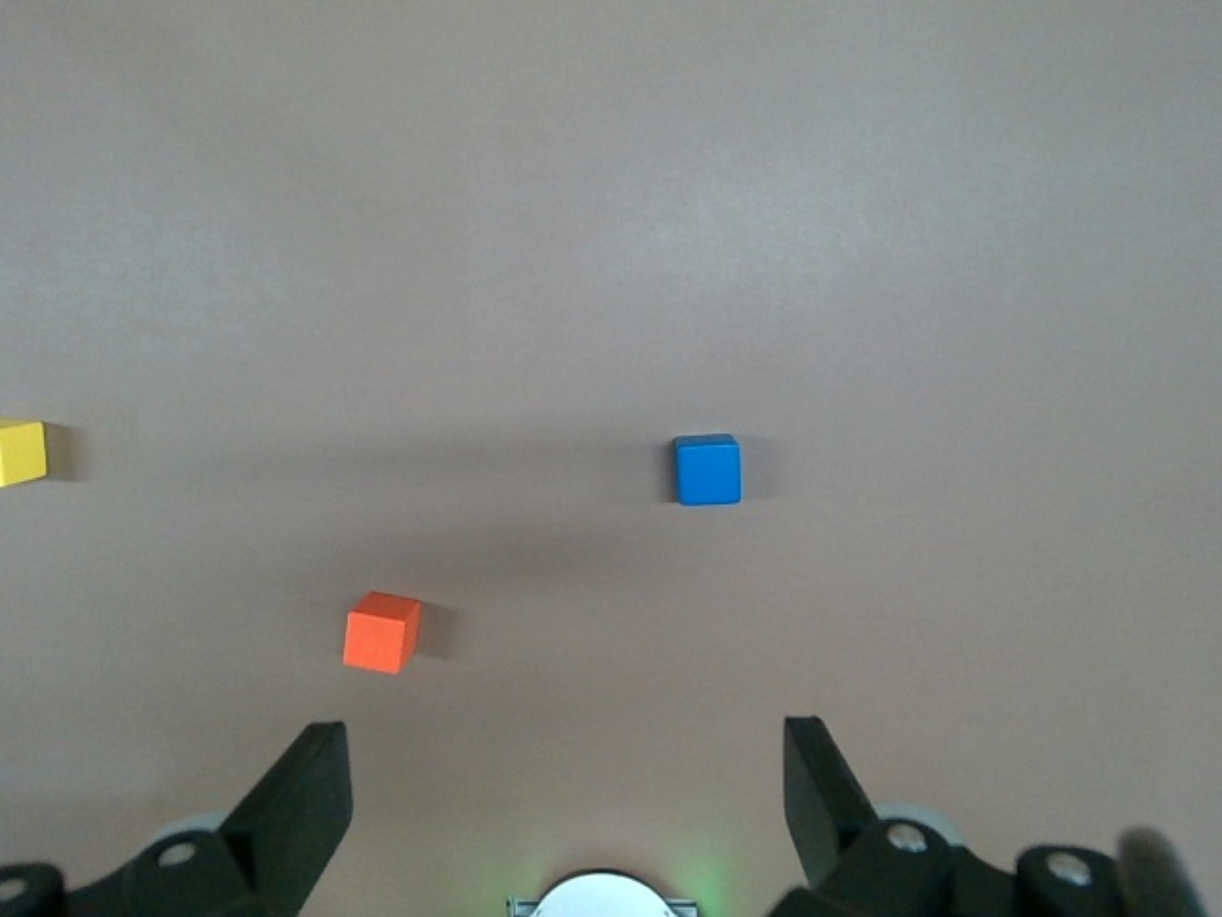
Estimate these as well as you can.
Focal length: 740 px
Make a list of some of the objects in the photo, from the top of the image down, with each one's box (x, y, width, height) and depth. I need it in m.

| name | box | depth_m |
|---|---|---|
| yellow cube | [0, 418, 48, 69] | 0.635 |
| blue cube | [674, 434, 69, 72] | 0.588 |
| orange cube | [344, 592, 78, 82] | 0.627 |

